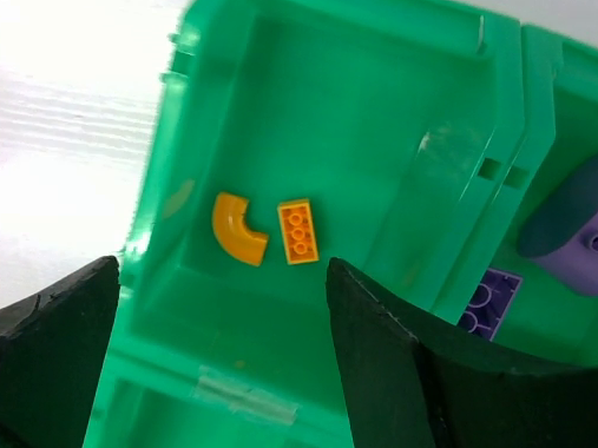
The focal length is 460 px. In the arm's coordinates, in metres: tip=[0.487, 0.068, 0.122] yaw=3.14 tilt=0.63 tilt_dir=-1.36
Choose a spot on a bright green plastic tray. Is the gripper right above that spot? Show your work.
Bright green plastic tray: pixel (369, 84)
Spot straight below the gripper: (259, 194)
Offset right in the image ≈ 0.054 m
Offset up in the image ≈ 0.057 m
Image right, in the arm's axes = (cos(yaw), sin(yaw)) = (cos(3.14), sin(3.14)) = (-1.000, 0.002)
Image up, in the arm's axes = (-sin(yaw), cos(yaw)) = (-0.002, -1.000)
Move = offset right × image right + offset up × image up = 0.054 × (-1.000, 0.002) + 0.057 × (-0.002, -1.000) = (-0.054, -0.057) m
Goal = tip + move = (0.487, 0.068) + (-0.054, -0.057) = (0.433, 0.011) m
Distance to move = √((-0.054)² + (-0.057)²) = 0.079 m
Lined up (within 0.02 m)? 0.079 ≥ 0.02, so no
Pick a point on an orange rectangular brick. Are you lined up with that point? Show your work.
Orange rectangular brick: pixel (297, 231)
Spot straight below the gripper: (259, 194)
Offset right in the image ≈ 0.021 m
Offset up in the image ≈ -0.019 m
Image right, in the arm's axes = (cos(yaw), sin(yaw)) = (cos(3.14), sin(3.14)) = (-1.000, 0.002)
Image up, in the arm's axes = (-sin(yaw), cos(yaw)) = (-0.002, -1.000)
Move = offset right × image right + offset up × image up = 0.021 × (-1.000, 0.002) + (-0.019) × (-0.002, -1.000) = (-0.021, 0.019) m
Goal = tip + move = (0.487, 0.068) + (-0.021, 0.019) = (0.466, 0.087) m
Distance to move = √((-0.021)² + 0.019²) = 0.028 m
Lined up (within 0.02 m)? 0.028 ≥ 0.02, so no
